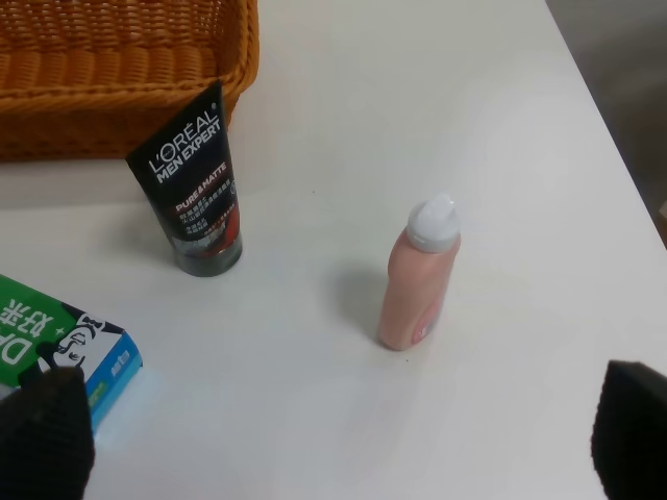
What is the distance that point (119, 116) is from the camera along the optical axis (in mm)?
445

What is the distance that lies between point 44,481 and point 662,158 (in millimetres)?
1059

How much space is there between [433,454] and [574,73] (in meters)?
0.385

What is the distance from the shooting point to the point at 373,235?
0.466 meters

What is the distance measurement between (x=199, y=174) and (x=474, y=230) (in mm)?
209

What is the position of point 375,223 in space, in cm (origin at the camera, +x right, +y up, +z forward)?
(3.4, 2.4, 47.3)

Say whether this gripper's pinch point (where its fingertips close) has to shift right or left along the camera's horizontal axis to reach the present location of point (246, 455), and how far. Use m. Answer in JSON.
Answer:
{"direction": "left", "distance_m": 0.054}

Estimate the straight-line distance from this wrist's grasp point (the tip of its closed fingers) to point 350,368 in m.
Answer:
0.286

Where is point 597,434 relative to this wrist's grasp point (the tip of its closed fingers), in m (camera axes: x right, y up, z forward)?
(0.048, -0.005, 0.006)

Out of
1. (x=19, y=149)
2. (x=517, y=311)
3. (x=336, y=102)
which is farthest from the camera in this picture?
(x=336, y=102)

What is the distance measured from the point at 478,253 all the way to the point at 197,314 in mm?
204

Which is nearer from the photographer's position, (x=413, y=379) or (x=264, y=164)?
(x=413, y=379)

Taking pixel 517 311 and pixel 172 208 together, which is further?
pixel 517 311

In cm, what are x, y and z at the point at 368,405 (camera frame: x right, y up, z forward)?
(2.3, -9.3, 38.7)

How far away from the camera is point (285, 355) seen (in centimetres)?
40.7

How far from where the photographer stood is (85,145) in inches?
19.07

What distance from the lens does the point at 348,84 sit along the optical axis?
0.567 metres

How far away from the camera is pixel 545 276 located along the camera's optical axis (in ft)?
1.460

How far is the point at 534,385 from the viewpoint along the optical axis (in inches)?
15.60

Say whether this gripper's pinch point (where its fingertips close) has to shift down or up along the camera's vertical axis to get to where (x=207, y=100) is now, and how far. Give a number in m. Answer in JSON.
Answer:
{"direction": "up", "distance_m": 0.121}

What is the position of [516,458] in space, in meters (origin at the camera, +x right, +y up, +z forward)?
(0.108, -0.119, 0.369)

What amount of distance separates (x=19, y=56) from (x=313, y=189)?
11.51 inches

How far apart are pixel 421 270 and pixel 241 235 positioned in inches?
6.75

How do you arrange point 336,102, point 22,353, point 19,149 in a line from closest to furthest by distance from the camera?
point 22,353 < point 19,149 < point 336,102

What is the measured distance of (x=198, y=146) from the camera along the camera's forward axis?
372 millimetres

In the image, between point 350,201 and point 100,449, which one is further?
point 350,201

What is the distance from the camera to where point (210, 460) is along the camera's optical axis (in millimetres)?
368
